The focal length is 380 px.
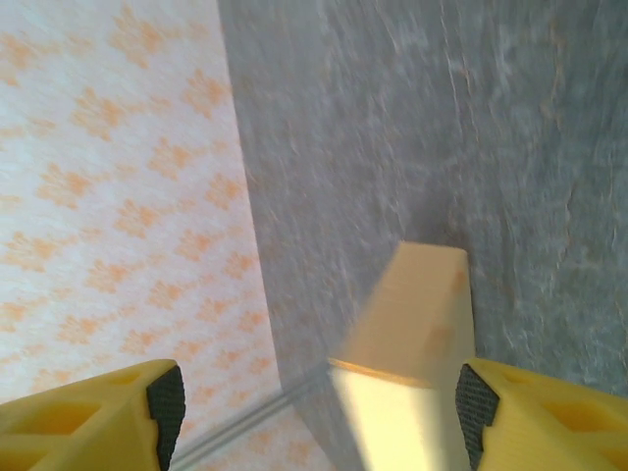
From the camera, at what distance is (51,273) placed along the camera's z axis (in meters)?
0.49

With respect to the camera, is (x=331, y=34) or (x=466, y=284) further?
(x=331, y=34)

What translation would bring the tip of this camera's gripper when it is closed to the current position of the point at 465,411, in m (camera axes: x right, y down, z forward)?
(0.034, 0.007, -0.005)

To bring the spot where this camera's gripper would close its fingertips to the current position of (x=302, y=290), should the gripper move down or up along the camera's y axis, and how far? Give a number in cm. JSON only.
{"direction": "down", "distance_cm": 4.6}

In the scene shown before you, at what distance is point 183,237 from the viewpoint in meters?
0.56

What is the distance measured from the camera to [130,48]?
0.42 m

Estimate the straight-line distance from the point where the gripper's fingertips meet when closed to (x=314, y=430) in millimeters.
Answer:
757

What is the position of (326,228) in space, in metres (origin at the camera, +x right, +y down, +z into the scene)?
(0.009, -0.004, 0.404)

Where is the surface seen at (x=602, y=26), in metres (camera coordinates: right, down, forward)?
(0.111, -0.080, 0.148)

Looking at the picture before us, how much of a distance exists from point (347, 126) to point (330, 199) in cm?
8.7

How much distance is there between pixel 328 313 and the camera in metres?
0.48

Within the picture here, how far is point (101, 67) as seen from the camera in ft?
1.34

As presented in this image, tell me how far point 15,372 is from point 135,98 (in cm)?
41.3

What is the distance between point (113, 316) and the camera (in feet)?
1.86

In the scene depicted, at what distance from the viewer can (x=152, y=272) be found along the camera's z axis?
1.857 feet

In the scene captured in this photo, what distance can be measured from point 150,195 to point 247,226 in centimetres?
16.0

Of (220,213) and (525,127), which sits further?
(220,213)

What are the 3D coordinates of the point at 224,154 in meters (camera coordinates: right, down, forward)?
(-0.131, -0.109, 0.536)

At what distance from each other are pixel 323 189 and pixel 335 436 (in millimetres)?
473

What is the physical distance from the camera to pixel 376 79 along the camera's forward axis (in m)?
0.26

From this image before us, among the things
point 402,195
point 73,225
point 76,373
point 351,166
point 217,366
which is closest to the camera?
point 402,195

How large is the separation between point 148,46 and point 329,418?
0.60 metres

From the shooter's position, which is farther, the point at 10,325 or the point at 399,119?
the point at 10,325

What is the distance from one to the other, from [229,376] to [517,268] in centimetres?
69.1

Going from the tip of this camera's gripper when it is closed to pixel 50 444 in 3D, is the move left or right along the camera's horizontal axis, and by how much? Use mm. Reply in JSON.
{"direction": "left", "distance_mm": 40}

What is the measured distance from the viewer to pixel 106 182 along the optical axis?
18.44 inches

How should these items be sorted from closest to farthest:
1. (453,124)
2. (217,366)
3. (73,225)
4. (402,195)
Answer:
1. (453,124)
2. (402,195)
3. (73,225)
4. (217,366)
